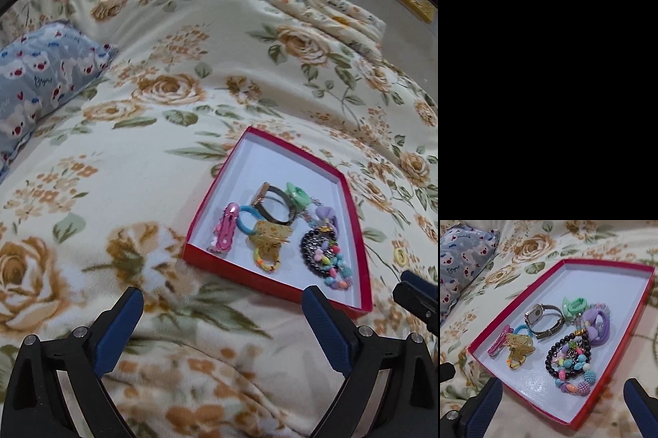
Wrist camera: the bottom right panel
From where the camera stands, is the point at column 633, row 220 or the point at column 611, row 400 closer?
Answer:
point at column 611, row 400
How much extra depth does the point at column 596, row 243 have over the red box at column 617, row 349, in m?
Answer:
0.278
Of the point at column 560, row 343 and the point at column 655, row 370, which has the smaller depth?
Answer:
point at column 655, row 370
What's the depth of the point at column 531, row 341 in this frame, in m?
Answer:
0.243
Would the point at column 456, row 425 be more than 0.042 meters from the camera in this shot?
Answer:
Yes
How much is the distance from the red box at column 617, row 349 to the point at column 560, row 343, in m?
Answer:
0.087
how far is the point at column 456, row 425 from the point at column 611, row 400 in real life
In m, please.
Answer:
0.140
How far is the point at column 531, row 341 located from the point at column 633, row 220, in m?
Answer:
0.460
